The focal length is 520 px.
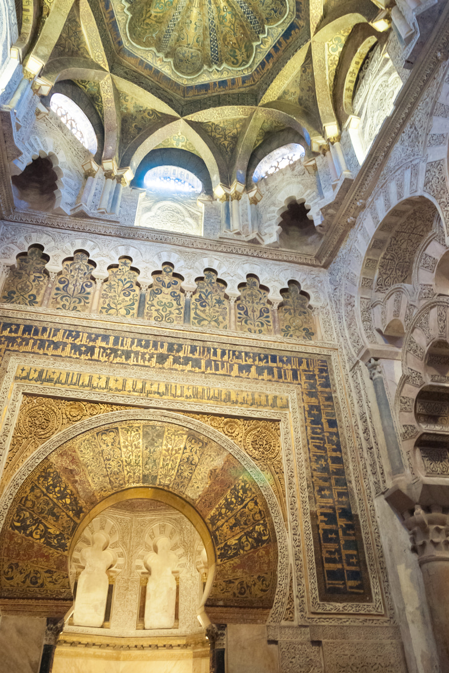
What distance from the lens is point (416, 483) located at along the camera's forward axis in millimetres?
5713

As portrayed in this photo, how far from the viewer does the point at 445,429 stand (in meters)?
5.99

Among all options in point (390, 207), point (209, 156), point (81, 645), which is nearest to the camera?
point (390, 207)

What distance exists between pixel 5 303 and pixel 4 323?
12.1 inches

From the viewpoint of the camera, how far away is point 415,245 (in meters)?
6.85

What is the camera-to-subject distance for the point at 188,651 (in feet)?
25.2

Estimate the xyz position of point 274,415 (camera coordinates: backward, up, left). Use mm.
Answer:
(-6478, -972, -617)

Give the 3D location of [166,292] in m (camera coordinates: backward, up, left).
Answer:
(-7.23, 0.62, 0.82)

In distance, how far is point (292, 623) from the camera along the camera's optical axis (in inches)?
205

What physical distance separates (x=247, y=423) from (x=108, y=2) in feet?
22.6

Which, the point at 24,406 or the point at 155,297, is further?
the point at 155,297

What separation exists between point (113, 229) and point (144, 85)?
308cm

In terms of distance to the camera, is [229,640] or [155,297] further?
[155,297]

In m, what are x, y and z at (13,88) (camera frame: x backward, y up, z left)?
(-6.64, 3.25, 2.76)

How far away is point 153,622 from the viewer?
8252 millimetres

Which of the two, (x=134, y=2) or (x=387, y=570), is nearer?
(x=387, y=570)

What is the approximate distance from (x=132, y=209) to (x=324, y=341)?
359cm

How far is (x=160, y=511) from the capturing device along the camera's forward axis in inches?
343

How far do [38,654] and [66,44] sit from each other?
7.99 m

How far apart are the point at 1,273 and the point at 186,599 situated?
222 inches

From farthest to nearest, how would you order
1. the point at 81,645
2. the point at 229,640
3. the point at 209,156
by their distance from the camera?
1. the point at 209,156
2. the point at 81,645
3. the point at 229,640

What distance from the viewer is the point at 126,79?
8658 mm

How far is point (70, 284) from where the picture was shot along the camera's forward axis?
22.9 feet
